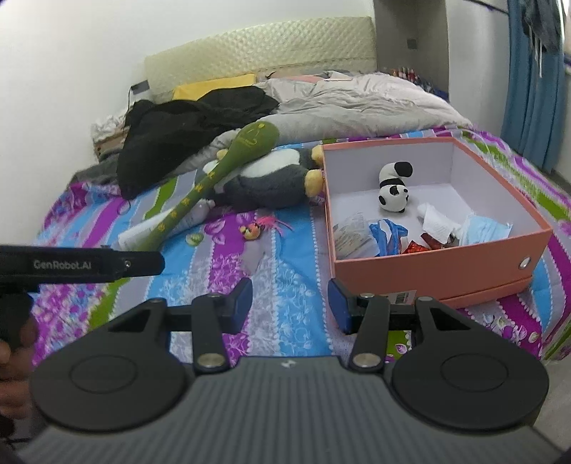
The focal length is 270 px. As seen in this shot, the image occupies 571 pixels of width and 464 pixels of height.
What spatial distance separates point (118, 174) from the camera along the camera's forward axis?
28.37 inches

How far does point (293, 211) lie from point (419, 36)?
210.2 centimetres

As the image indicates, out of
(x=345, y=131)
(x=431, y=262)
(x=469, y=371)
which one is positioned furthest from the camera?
(x=345, y=131)

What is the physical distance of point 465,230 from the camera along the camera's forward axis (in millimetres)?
362

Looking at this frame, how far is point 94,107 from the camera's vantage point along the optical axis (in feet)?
4.91

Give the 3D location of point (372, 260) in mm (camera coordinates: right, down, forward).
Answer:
(81, 40, 251)

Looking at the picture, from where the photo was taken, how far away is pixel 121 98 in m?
1.72

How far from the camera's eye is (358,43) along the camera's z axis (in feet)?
5.47

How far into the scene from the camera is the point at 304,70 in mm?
1764

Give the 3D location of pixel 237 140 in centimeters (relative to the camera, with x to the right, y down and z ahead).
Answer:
(-11.4, -17.3, 54.8)

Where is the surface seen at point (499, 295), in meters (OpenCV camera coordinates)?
(0.298, 0.107, 0.280)

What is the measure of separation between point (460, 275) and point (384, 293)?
96 millimetres

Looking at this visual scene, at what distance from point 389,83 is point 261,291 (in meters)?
1.27

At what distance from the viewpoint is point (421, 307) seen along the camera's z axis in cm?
7.9

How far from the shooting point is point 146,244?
18.75 inches

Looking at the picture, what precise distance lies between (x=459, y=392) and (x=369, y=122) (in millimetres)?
825

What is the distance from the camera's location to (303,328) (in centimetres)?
32.4

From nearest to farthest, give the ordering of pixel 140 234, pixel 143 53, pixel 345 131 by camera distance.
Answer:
pixel 140 234 < pixel 345 131 < pixel 143 53

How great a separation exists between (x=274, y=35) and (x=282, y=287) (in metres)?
1.92

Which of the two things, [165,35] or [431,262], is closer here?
[431,262]

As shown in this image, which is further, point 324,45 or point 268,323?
point 324,45

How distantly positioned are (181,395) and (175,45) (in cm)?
229.3

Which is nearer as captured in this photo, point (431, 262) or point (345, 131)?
point (431, 262)
